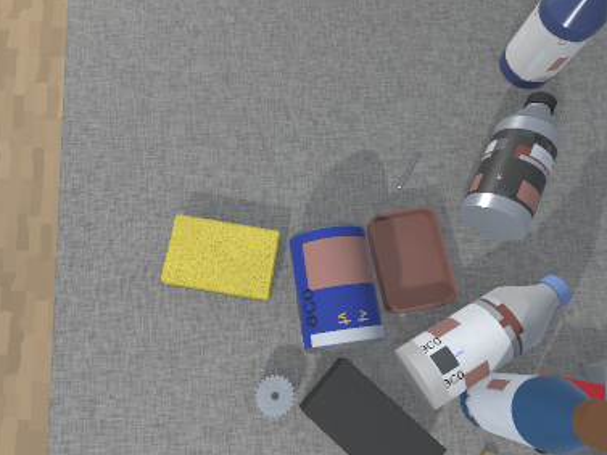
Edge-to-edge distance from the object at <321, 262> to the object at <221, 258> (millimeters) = 11
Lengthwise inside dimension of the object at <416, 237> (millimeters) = 95
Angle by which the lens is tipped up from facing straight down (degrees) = 16
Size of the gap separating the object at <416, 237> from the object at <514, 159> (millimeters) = 22
